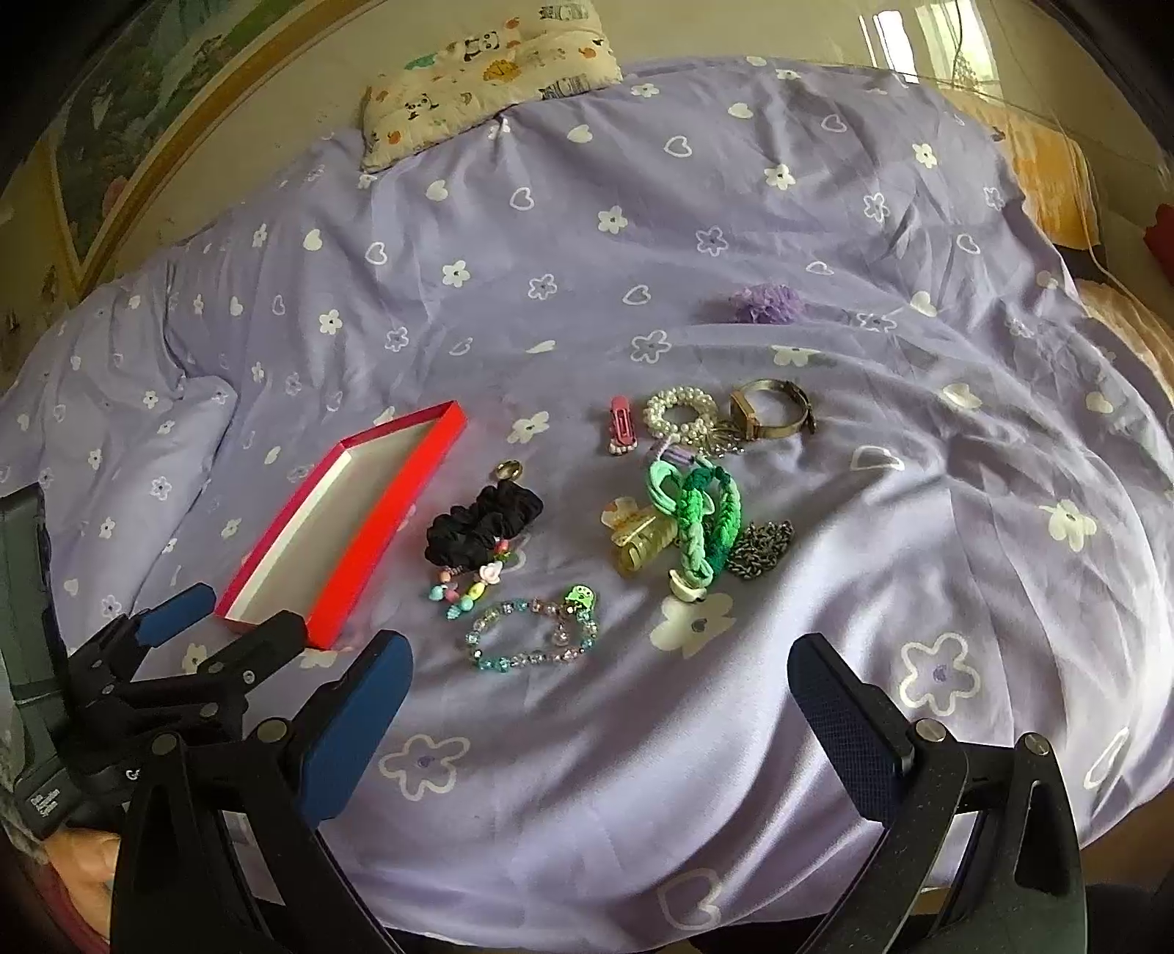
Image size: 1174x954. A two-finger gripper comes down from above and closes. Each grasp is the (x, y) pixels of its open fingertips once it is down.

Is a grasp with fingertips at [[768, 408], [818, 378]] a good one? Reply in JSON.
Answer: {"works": false, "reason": "misses"}

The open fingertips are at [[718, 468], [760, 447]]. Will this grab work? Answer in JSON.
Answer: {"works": false, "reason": "misses"}

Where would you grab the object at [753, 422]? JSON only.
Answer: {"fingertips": [[727, 430], [764, 411]]}

